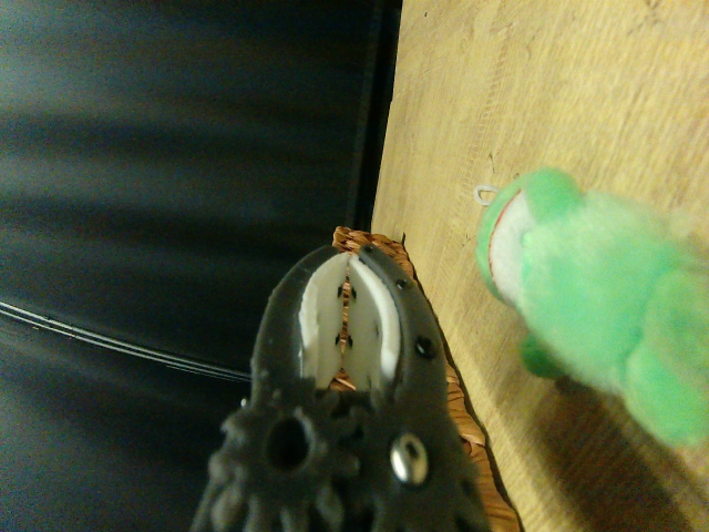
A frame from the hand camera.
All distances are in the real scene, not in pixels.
How far apart, point to point, are the point at (223, 244) and the point at (145, 122)? 22.0 cm
Tell me the distance from the viewpoint to the point at (194, 224). 56.6 cm
Now find how far the point at (125, 288) is from the point at (338, 194). 37.9 cm
Tell me how far into the scene the point at (215, 330) sits, measured from the camera. 59.3 cm
